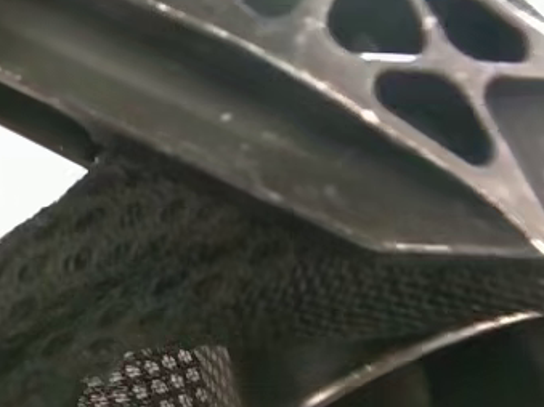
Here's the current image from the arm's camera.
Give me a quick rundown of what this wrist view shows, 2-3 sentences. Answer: It's a blurry close-up, mostly filled by a dark, rigid, ridged part with cutouts that is probably part of the gripper. Below it is dark textured material that looks like mesh fabric, and a curved shiny edge shows at the lower right. Some bright white background is visible on the left.
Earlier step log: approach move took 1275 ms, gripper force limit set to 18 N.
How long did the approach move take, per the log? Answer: 1275 ms
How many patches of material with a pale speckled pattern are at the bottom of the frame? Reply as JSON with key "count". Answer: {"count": 1}
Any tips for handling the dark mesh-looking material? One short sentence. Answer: Grip it gently and pull slowly so the mesh doesn't snag on the hard edges.
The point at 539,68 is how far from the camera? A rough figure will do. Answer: 7 centimeters from the camera.
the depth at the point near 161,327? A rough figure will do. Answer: It's roughly 6 centimeters from the lens.
